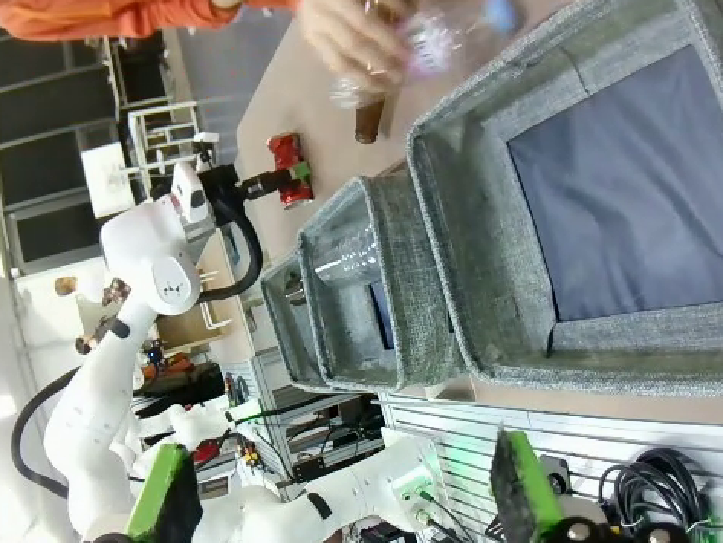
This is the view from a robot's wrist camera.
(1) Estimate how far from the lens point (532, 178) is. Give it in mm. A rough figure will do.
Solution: 445 mm.
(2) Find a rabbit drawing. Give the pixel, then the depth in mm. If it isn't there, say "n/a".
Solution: n/a
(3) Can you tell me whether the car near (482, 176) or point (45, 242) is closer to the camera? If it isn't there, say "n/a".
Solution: n/a
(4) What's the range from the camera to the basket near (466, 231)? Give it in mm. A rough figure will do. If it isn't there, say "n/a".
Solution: 478 mm.
